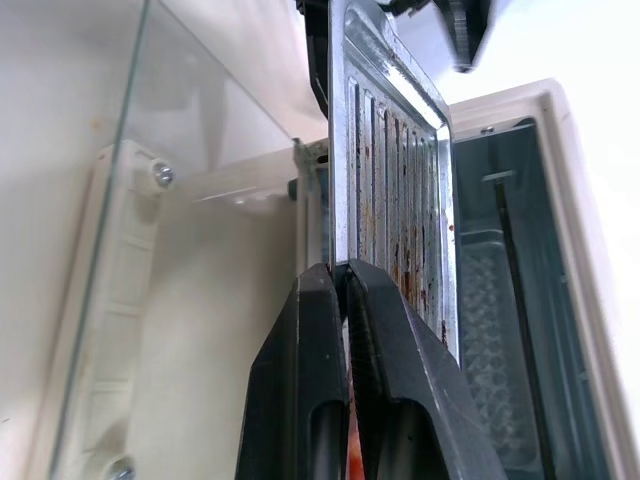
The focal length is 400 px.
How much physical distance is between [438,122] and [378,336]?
151mm

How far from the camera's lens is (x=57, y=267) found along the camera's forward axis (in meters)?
0.15

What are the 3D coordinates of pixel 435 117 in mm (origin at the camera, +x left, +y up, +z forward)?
(-56, 57, 184)

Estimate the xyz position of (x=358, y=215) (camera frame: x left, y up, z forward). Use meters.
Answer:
(-0.013, 0.007, 0.122)

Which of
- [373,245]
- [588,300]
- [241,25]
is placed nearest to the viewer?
[373,245]

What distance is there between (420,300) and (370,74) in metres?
0.09

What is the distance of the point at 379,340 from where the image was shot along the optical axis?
0.07 meters

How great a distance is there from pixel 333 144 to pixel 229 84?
8.43 inches

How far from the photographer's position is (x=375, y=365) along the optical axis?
6.4cm

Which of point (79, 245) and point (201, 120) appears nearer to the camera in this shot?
point (79, 245)

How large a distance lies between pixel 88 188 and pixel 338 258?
12.2 centimetres

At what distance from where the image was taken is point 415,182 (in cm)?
16.7

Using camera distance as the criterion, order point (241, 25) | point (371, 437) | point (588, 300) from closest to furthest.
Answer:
point (371, 437), point (588, 300), point (241, 25)

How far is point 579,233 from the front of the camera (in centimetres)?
19.0

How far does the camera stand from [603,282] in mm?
185

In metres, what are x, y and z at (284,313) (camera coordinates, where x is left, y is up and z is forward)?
(0.006, -0.014, 0.073)

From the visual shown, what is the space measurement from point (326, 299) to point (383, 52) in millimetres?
103

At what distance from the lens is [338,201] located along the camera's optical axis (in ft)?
0.32

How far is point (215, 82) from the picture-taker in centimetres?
26.6

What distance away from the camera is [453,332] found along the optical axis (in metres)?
0.18

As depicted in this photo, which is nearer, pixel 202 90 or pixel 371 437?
pixel 371 437

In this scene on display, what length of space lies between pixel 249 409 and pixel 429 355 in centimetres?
3.0
